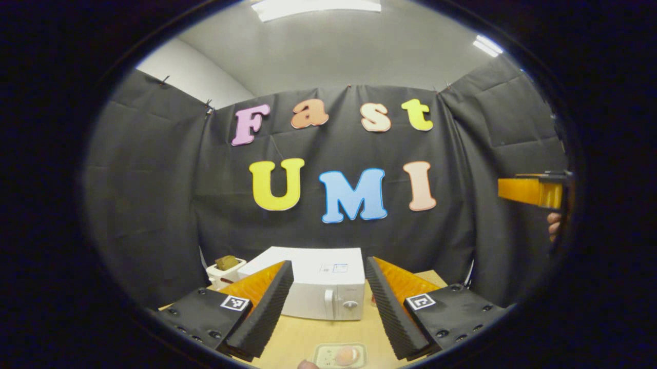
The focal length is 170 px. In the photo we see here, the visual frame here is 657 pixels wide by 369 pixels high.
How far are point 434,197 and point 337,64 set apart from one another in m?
2.42

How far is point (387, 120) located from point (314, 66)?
195.8cm

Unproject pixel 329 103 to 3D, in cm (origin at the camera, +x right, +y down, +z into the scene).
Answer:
(0.9, -65.9, 98.0)

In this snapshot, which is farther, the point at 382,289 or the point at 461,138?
the point at 461,138

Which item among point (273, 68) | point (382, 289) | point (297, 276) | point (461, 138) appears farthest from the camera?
point (273, 68)

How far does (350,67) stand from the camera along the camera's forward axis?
6.112 feet

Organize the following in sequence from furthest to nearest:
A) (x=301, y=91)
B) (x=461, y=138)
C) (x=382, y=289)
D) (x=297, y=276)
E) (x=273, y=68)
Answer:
(x=273, y=68)
(x=301, y=91)
(x=461, y=138)
(x=297, y=276)
(x=382, y=289)

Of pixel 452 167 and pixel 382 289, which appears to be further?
pixel 452 167

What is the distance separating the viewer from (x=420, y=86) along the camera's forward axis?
6.876ft

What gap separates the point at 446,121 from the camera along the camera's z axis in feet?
2.78

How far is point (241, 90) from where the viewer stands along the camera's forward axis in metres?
2.01

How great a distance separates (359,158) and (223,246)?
1.11m

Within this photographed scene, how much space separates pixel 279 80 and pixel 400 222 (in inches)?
112.88

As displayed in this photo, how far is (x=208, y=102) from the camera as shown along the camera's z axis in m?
1.05

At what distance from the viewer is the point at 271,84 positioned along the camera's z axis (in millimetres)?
2181

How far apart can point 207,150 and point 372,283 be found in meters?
1.33

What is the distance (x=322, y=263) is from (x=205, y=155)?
3.748 ft

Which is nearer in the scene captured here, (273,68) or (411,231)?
(411,231)

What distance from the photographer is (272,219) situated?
0.92 m

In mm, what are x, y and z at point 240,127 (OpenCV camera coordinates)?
(-641, -502, 998)

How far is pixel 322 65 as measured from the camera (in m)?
1.82

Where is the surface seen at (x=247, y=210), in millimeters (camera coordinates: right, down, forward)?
(-504, 159, 921)

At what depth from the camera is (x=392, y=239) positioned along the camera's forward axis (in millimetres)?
876
